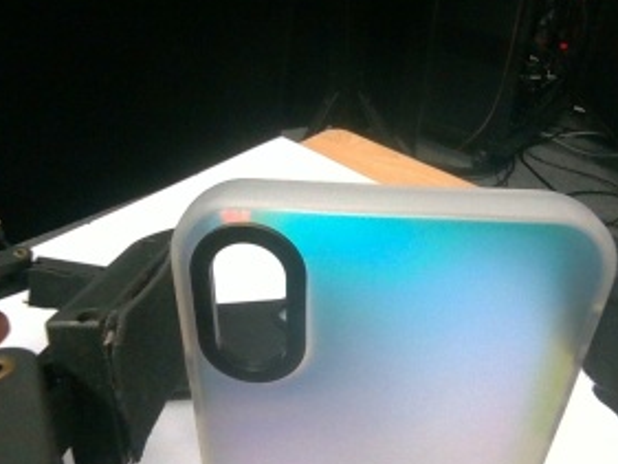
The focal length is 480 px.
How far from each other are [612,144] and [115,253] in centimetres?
196.4

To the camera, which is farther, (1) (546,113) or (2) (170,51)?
(1) (546,113)

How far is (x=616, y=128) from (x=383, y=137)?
817 millimetres

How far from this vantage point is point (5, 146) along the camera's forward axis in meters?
0.910

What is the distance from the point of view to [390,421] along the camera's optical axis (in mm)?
80

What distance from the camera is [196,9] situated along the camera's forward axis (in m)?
1.115

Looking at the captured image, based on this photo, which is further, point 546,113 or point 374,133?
point 546,113

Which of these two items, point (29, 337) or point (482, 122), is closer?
point (29, 337)

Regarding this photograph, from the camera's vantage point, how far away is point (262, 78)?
1.378 meters

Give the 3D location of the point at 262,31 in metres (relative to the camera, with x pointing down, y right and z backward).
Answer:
(-0.545, -0.125, -1.304)

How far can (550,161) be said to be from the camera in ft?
5.682

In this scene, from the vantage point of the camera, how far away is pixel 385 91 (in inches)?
61.67

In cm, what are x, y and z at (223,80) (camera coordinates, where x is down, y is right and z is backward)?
(-40.0, -22.5, -126.7)

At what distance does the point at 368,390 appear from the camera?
0.253ft

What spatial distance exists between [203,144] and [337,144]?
2.522 ft

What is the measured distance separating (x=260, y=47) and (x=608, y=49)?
125.3 cm

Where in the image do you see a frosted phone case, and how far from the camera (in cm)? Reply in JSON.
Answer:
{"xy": [392, 352], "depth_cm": 7.4}

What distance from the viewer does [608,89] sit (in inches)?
65.17
